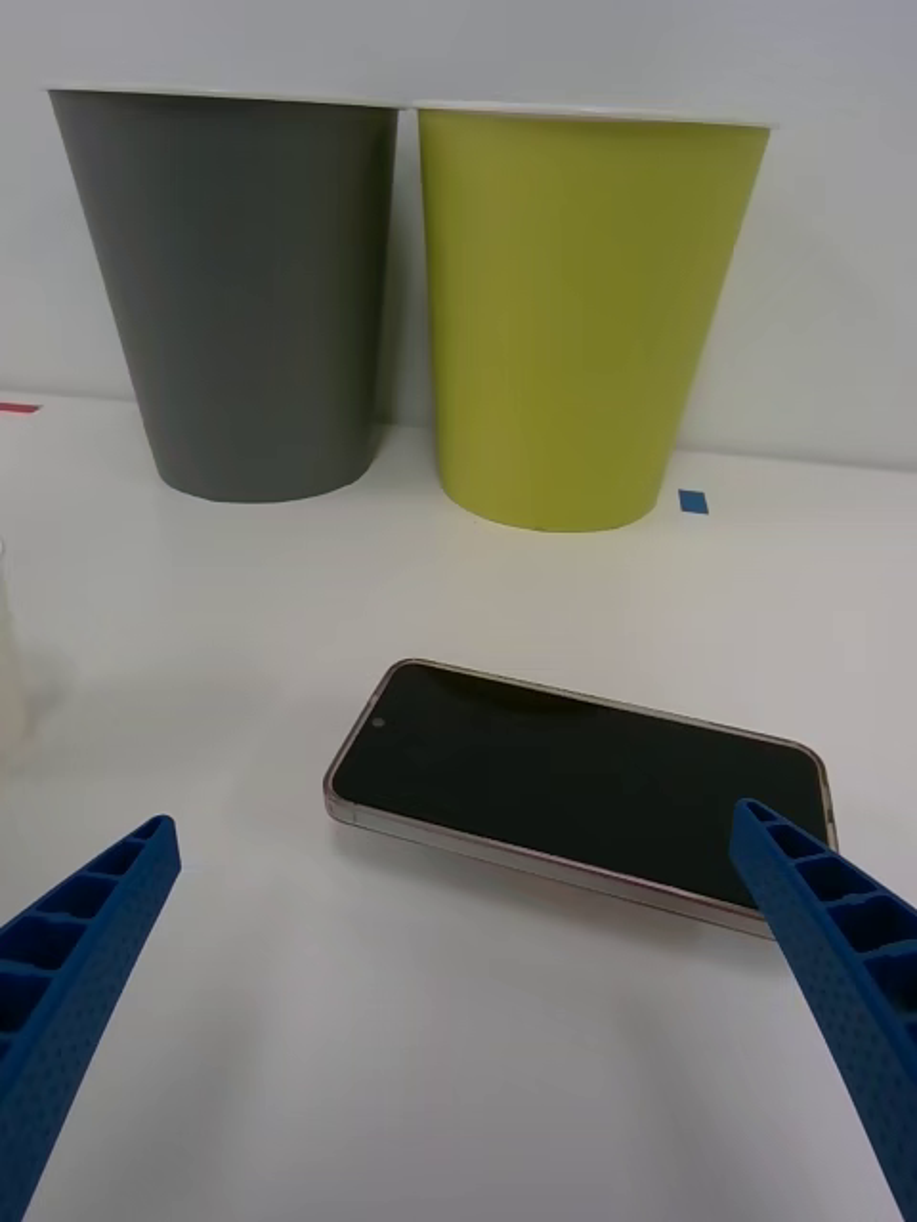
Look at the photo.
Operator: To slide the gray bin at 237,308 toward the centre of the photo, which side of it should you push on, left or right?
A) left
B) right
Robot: A
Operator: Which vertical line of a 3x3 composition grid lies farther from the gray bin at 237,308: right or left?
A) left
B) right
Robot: B
